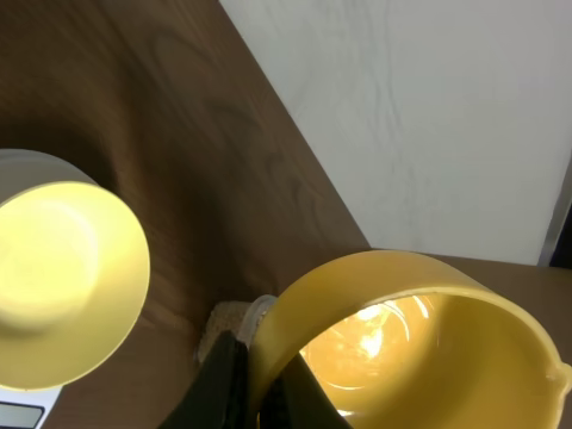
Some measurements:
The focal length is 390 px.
range offset the bowl seen at 48,286 behind the scoop seen at 429,346 (cm): 12.7
distance camera to the spot at pixel 203,253 (cm): 44.5
depth of the spot at pixel 569,76 (cm): 41.7
the spot at pixel 180,66 distance to camera (cm): 38.5
